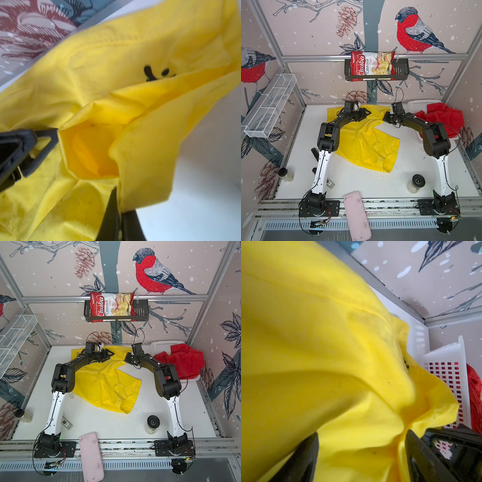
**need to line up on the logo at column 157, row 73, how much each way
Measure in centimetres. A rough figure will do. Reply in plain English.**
4 centimeters right and 6 centimeters up to line up with the logo at column 157, row 73.

